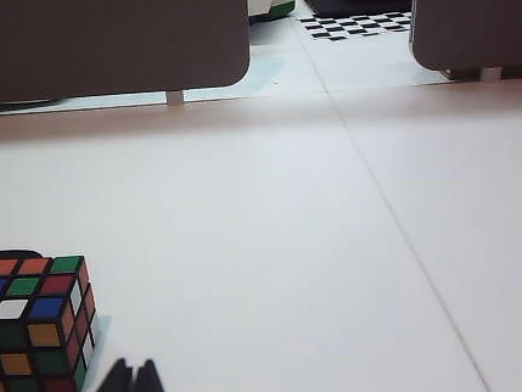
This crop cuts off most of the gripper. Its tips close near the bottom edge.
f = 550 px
How far is the cube at (x=27, y=319) beyond where the jaws currently end, along the gripper axis?
(A) 3 inches
(B) 5 inches
(B)
Before grasping the cube at (x=27, y=319), should you move the gripper right?
(A) Yes
(B) No
(B)
